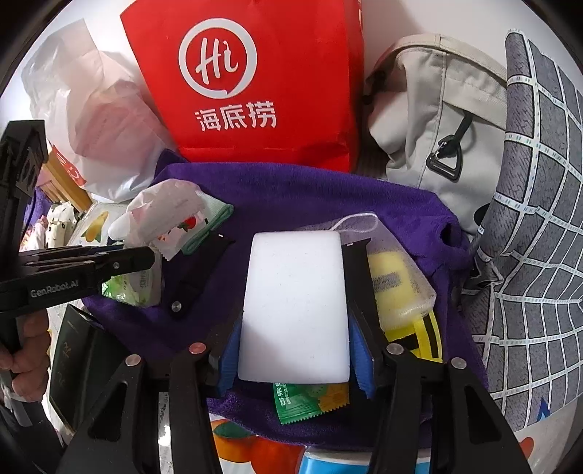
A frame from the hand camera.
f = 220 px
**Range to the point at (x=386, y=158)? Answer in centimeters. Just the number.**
24.3

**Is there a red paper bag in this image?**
Yes

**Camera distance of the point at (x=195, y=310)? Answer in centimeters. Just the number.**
17.6

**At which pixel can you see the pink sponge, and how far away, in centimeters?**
Not found

